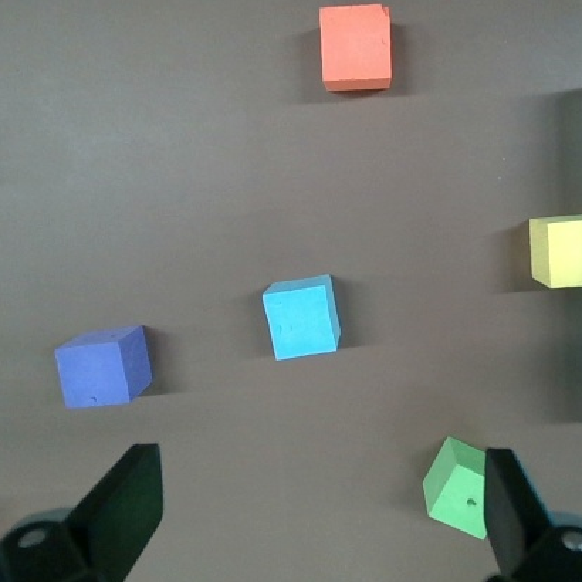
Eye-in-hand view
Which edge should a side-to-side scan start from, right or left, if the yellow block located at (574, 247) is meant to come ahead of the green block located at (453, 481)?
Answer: right
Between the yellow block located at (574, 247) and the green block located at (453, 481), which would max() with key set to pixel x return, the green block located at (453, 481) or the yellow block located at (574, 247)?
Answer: the yellow block
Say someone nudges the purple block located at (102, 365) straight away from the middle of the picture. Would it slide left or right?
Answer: left
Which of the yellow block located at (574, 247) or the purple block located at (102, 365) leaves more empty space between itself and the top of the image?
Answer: the purple block
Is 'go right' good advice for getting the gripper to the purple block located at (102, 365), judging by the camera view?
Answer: no
